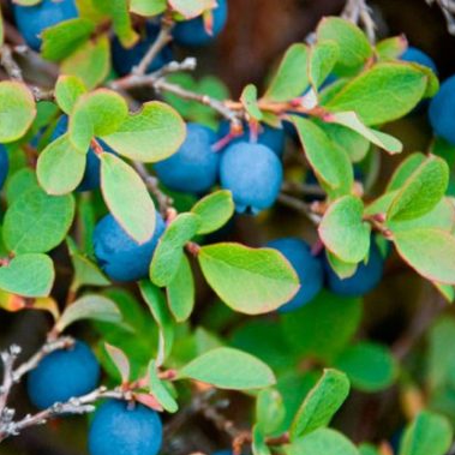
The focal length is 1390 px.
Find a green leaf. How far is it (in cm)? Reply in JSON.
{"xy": [381, 93], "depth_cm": 18.7}
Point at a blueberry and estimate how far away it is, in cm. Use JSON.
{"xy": [124, 438], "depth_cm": 17.7}
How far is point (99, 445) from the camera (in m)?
0.179
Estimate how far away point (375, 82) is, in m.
0.186
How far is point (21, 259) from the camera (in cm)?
17.8
